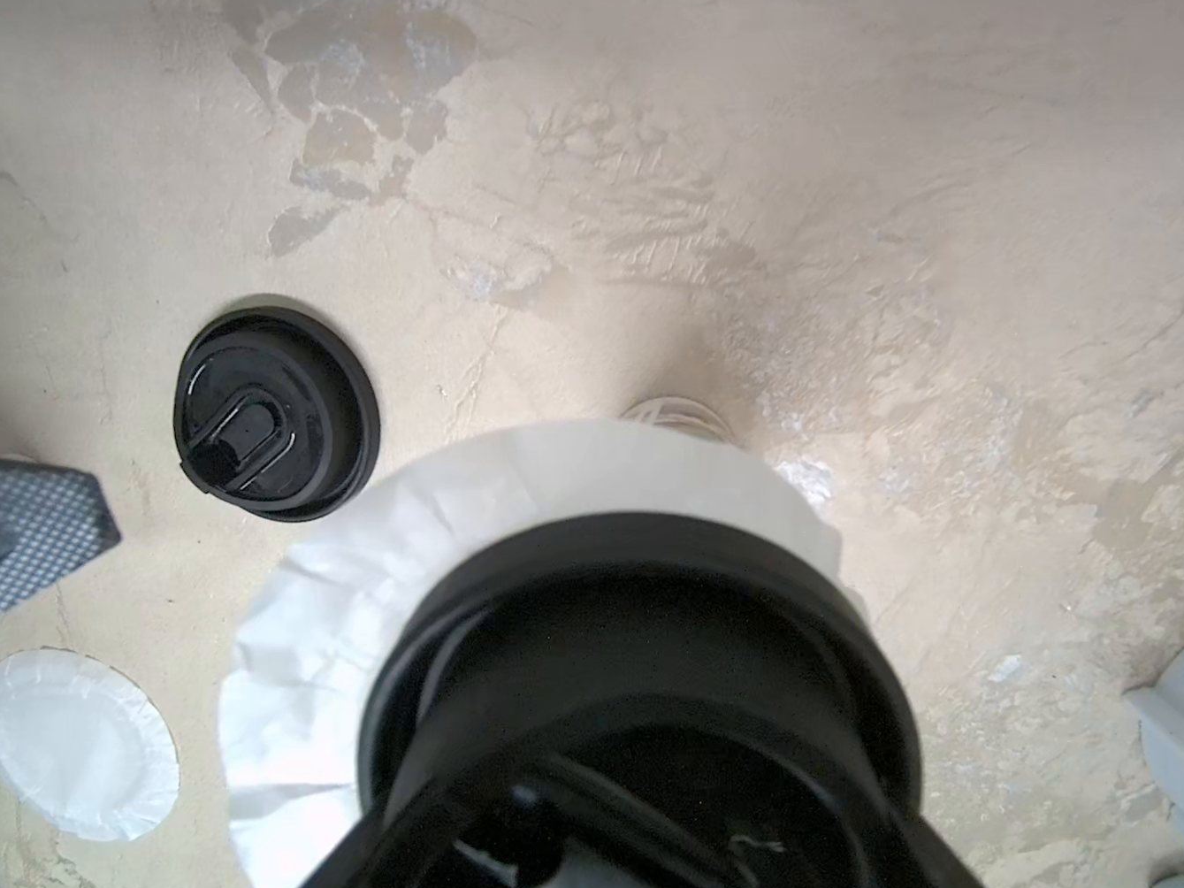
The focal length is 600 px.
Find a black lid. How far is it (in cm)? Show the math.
Position in the image: (275, 409)
Edge pixels: (237, 505), (318, 322)
Size in the image = √((318 - 237)² + (505 - 322)²) = 200 px
Actual size ≈ 8.3 cm
Distance = focal length × actual size / size in the image = 600 × 8.3 / 200 = 24.9 cm
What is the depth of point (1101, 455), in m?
0.24
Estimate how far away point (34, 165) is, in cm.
25.5
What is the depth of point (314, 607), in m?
0.10
